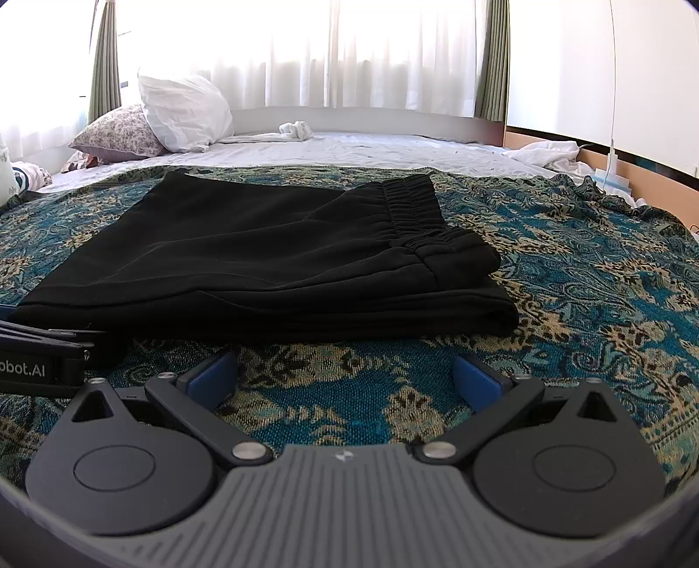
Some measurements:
Let me check the distance from the bedspread at (590, 284) to the spot at pixel (567, 135). Measure in cm. Roughly is fine. around 114 cm
Verify: the bedspread at (590, 284) has smaller depth from the camera than the spot at pixel (237, 278). no
what is distance of the spot at pixel (110, 112) to the camera
Measure in cm. Roughly is fine. around 94 cm
What's the z-distance of the spot at pixel (399, 165) from the camera, in cm? Roughly is fine. around 65 cm
